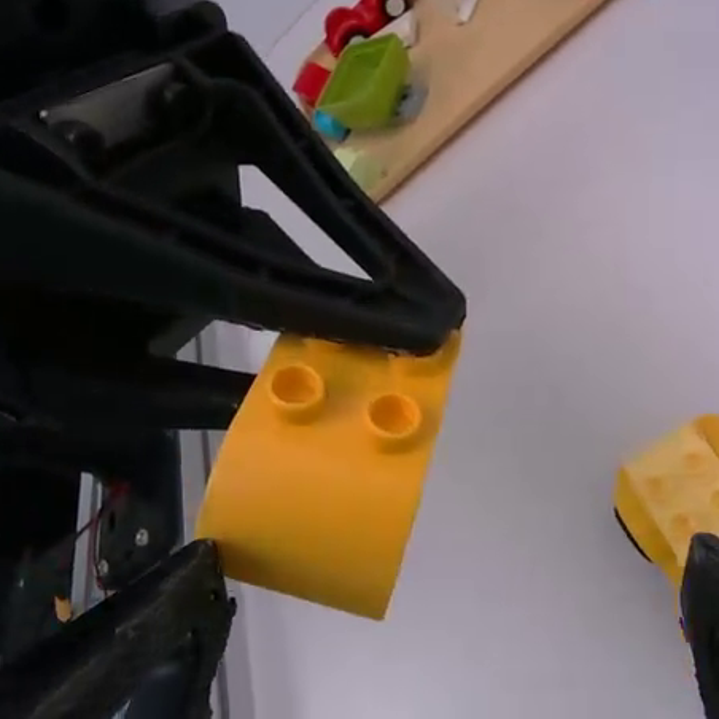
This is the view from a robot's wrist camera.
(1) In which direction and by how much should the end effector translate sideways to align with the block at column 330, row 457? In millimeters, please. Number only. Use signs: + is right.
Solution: -19
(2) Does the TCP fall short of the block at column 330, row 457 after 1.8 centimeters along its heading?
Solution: No
